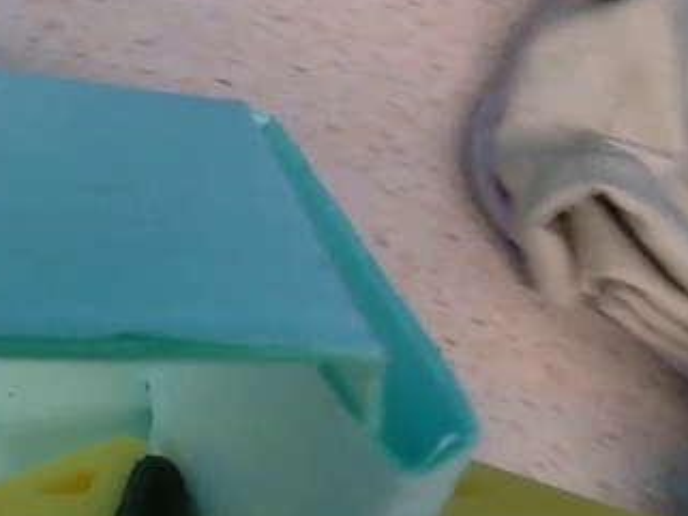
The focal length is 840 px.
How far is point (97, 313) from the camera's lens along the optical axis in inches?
2.51

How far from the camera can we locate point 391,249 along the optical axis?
26.9cm

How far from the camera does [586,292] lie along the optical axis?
0.878 ft

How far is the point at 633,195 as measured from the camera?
9.70 inches

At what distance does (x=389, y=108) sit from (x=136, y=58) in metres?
0.092

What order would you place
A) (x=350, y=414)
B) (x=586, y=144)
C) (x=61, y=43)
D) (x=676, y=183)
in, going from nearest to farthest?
(x=350, y=414) < (x=61, y=43) < (x=586, y=144) < (x=676, y=183)

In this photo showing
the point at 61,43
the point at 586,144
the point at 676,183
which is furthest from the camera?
the point at 676,183

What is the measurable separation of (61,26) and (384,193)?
0.381ft

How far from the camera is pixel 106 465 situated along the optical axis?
83mm

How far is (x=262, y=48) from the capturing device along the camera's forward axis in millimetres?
281

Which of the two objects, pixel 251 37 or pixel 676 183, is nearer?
pixel 251 37

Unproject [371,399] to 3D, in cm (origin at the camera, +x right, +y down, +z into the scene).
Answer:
(0.2, 1.1, 6.9)

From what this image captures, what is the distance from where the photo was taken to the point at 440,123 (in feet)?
1.000

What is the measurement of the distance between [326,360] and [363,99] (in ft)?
0.757

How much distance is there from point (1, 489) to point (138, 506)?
0.013 metres

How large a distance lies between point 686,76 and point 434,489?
1.018 feet

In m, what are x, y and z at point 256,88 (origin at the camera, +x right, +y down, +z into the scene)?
(-0.029, -0.056, 0.271)

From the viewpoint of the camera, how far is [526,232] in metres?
0.256

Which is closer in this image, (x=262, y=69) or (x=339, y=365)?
(x=339, y=365)

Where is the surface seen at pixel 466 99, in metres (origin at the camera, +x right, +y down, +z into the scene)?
(0.045, -0.060, 0.317)

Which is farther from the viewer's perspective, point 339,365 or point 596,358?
point 596,358

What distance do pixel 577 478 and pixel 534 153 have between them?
10.0 centimetres

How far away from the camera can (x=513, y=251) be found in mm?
294
